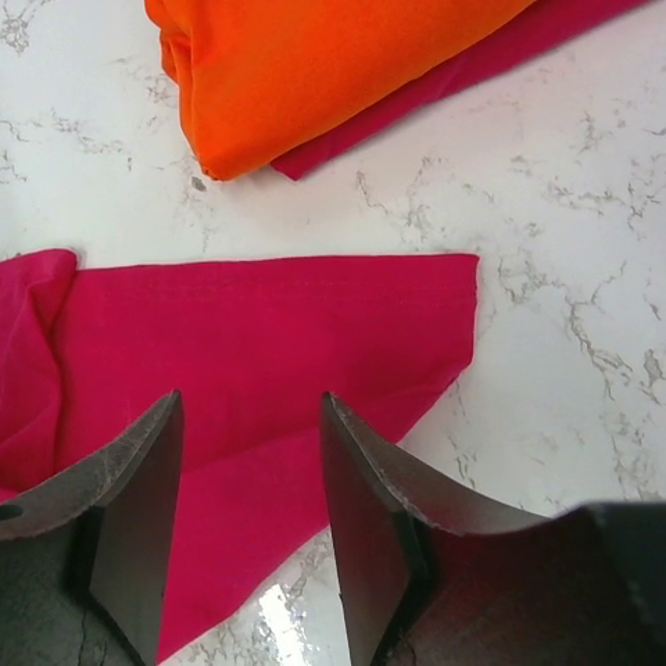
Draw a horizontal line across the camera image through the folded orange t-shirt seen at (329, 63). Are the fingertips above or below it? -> The fingertips appear below the folded orange t-shirt seen at (329, 63) in the camera image.
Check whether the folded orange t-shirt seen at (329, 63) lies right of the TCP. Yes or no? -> Yes.
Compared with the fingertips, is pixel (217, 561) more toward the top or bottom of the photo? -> Pixel (217, 561) is nearer the bottom of the photo than the fingertips.
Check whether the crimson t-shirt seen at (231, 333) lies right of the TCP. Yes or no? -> No.
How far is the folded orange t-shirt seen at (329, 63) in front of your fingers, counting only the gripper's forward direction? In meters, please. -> Around 0.152 m to go.
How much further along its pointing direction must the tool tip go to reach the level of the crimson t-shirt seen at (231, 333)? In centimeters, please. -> The crimson t-shirt seen at (231, 333): 9.1 cm.
